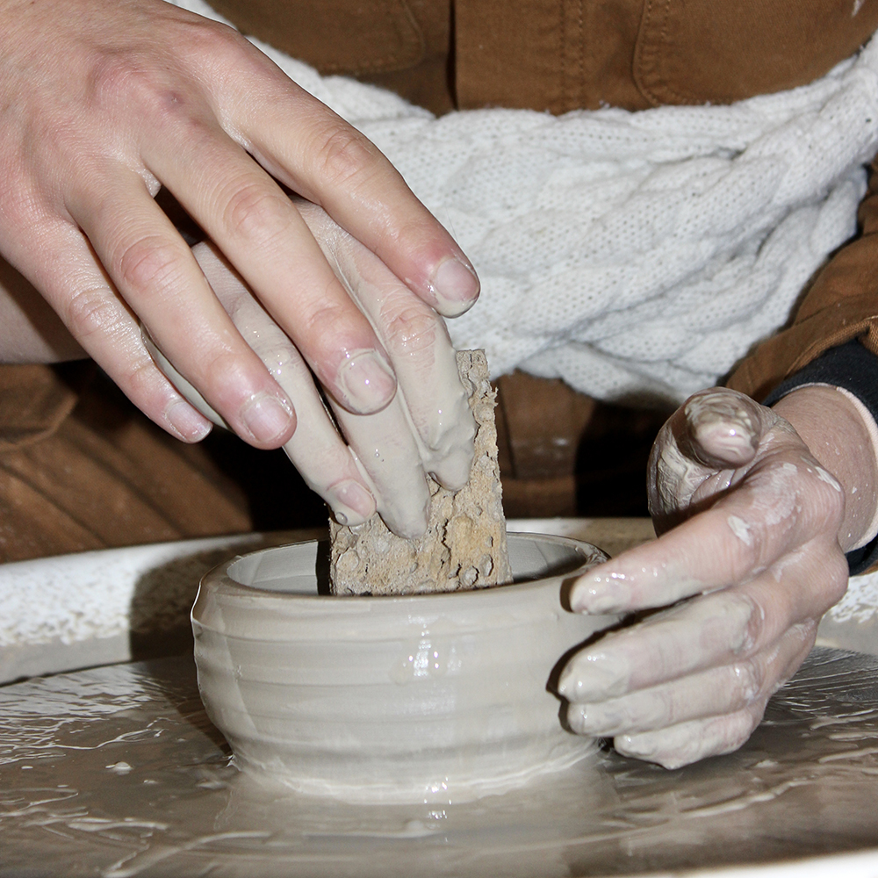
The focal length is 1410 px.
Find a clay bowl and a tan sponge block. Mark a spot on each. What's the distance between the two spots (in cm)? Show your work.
Clay bowl: pixel (392, 674), depth: about 44.5 cm
Tan sponge block: pixel (449, 526), depth: about 51.0 cm
Offset across the image: about 4.6 cm
Depth offset = 51.0 - 44.5 = 6.5 cm
Straight-line distance = sqrt(offset across the image^2 + depth offset^2) = sqrt(4.6^2 + 6.5^2) = 8.0 cm
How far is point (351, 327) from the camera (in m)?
0.455
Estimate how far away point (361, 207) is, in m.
0.472
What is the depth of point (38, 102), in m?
0.500
